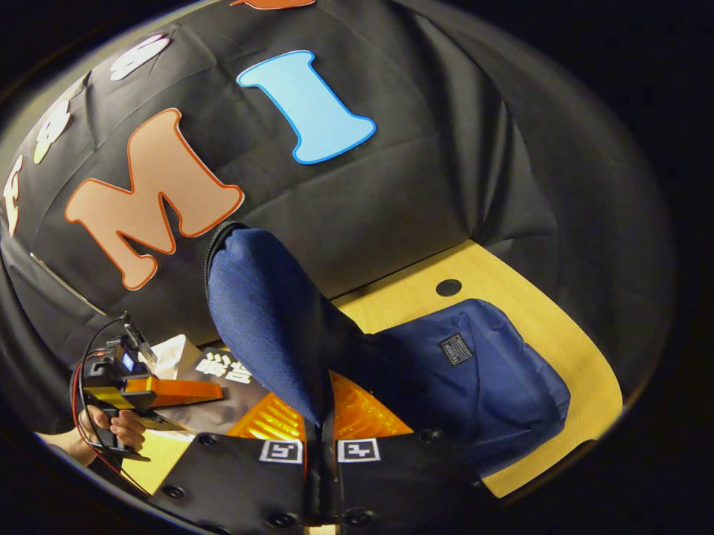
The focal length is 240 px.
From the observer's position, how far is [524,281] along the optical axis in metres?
0.374

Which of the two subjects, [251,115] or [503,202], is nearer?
[251,115]

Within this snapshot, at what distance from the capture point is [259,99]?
297mm

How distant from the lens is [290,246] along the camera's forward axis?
0.428 meters

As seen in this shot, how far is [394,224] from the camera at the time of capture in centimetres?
45.8

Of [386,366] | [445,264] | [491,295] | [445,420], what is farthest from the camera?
[445,264]

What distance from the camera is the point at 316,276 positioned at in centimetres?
47.4

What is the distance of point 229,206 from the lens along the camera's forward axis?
367mm

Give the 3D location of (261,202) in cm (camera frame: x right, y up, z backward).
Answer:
(-16.4, 13.2, -38.0)

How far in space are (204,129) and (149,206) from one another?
0.197 metres

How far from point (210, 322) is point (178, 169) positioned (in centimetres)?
41.4

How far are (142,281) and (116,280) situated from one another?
90 mm

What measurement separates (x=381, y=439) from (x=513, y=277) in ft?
1.476

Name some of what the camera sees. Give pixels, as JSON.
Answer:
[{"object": "schoolbag", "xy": [491, 387]}, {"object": "dark-covered book", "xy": [223, 371]}]

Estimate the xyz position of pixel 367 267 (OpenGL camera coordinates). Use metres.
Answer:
(0.022, 0.001, -0.497)

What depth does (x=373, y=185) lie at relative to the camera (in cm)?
40.9

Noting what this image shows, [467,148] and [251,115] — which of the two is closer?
[251,115]

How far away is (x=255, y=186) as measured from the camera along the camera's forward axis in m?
0.365
